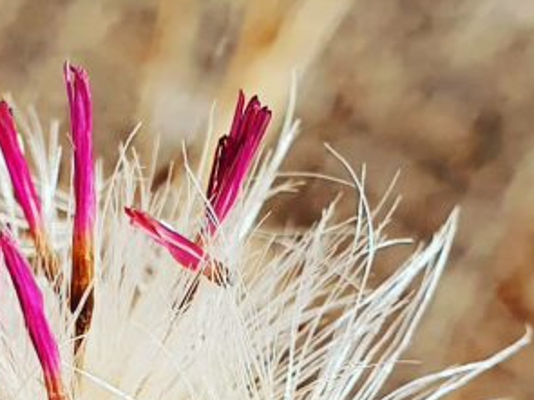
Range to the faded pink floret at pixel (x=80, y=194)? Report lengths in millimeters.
74 mm.

